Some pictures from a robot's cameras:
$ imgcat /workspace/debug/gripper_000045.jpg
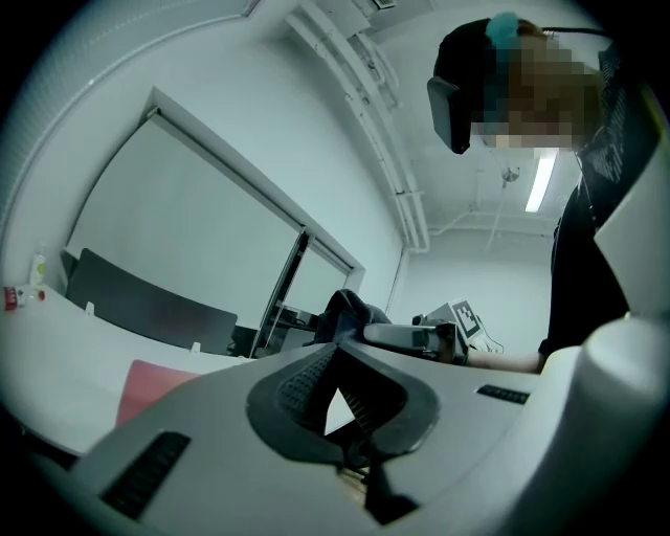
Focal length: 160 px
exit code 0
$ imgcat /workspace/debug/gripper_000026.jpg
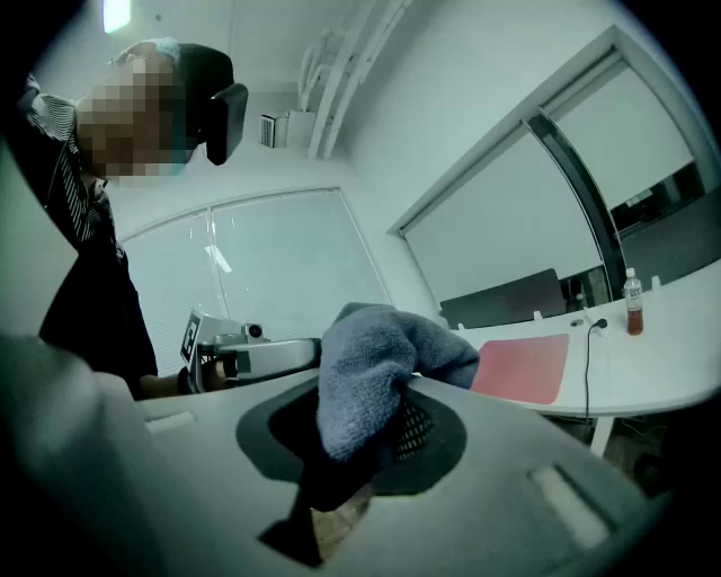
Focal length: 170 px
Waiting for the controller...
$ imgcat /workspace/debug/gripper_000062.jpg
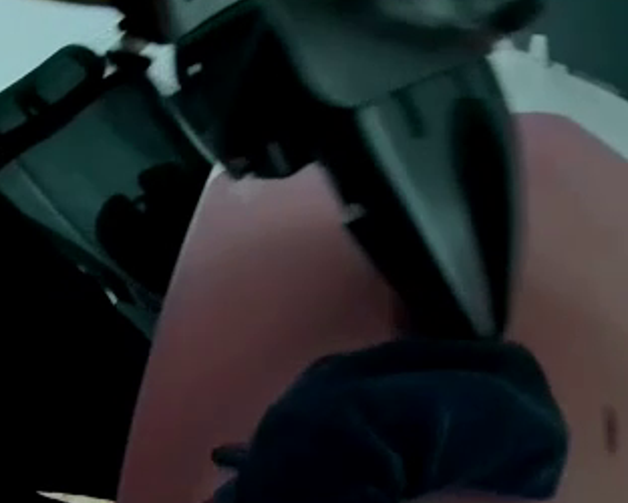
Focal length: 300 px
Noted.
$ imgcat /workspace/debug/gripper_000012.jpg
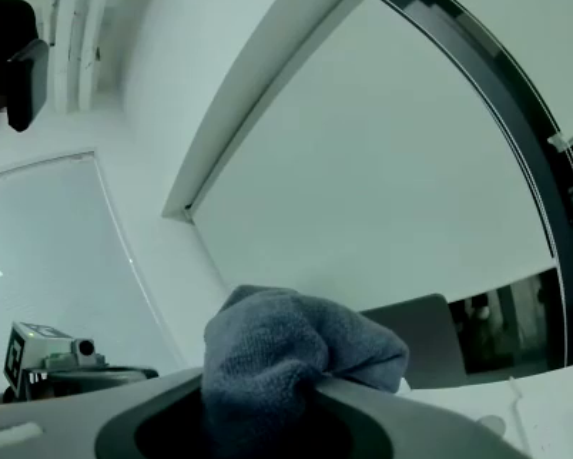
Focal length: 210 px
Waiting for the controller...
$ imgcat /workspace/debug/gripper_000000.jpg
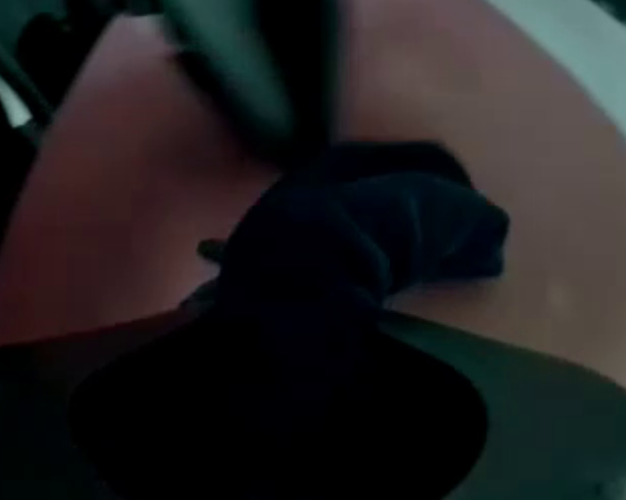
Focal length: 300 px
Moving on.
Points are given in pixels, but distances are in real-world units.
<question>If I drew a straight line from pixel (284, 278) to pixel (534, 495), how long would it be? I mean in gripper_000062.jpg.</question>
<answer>6.9 inches.</answer>
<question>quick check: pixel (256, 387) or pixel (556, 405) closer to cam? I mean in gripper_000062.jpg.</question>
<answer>Pixel (556, 405).</answer>
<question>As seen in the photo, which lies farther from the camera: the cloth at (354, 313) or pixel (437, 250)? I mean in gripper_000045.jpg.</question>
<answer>Pixel (437, 250).</answer>
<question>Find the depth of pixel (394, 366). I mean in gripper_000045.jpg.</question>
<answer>2.8 inches.</answer>
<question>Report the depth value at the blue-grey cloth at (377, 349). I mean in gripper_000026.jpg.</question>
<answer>3.1 inches.</answer>
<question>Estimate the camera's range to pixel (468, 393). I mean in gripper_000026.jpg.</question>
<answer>2.4 inches.</answer>
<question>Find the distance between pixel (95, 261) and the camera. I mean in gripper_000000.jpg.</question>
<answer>5.2 inches.</answer>
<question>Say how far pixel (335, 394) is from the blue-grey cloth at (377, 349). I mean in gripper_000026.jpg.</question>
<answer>1.1 inches.</answer>
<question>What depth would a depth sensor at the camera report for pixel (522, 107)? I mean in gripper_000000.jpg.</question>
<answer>6.2 inches.</answer>
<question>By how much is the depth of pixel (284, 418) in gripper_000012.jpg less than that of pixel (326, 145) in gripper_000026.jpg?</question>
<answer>55.3 inches.</answer>
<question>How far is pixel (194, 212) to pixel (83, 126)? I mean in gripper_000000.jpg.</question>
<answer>5.0 inches.</answer>
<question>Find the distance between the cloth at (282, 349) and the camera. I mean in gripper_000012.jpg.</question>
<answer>3.1 inches.</answer>
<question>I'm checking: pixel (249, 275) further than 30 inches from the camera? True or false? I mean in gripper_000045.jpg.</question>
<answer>True.</answer>
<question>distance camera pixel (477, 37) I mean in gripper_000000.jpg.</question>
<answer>7.4 inches.</answer>
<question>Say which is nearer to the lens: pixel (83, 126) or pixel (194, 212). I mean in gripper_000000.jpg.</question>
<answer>Pixel (194, 212).</answer>
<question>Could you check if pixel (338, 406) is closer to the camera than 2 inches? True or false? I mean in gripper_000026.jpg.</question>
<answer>False.</answer>
